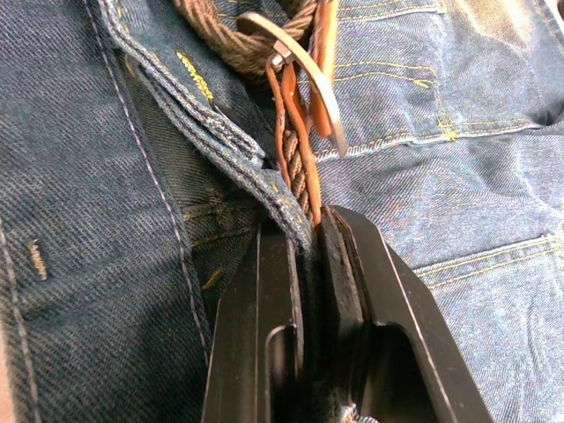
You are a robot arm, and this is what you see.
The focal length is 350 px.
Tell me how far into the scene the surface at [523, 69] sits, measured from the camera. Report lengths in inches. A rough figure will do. Somewhere near 10 inches.
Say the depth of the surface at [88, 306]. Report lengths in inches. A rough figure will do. About 3 inches.
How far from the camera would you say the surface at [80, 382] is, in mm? I'd say 74 millimetres.
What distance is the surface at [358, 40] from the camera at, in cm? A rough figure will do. The camera is 16 centimetres from the surface at [358, 40].
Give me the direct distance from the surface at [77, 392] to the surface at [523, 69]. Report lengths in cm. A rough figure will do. Somewhere around 33 centimetres.
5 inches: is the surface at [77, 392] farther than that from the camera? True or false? false
